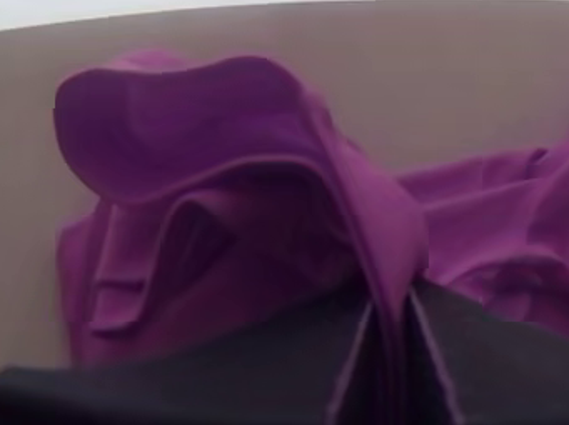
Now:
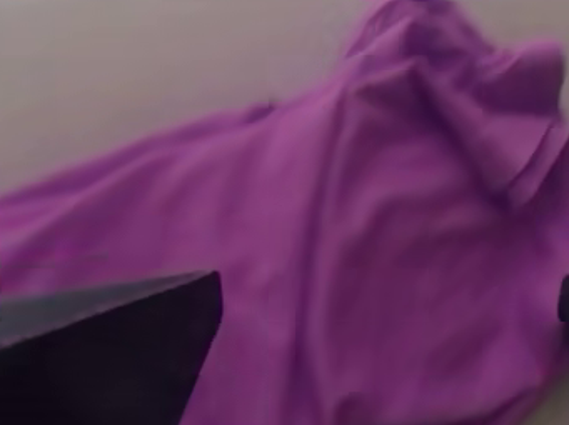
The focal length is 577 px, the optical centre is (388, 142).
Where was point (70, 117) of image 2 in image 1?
[408, 131]
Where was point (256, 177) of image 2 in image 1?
[534, 197]
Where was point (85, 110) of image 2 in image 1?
[418, 128]
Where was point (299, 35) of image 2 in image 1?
[549, 94]
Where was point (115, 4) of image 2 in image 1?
[433, 46]
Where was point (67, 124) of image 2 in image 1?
[406, 136]
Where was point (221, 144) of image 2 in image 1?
[513, 170]
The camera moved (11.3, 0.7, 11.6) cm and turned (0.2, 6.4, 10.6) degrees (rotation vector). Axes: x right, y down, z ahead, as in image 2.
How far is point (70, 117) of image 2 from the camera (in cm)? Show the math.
Match in image 1: (408, 131)
Lens distortion: too large to triangulate
Estimated depth ≈ 22.7 cm
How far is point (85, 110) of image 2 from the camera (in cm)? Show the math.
Match in image 1: (418, 128)
Lens distortion: too large to triangulate
Estimated depth ≈ 23.2 cm
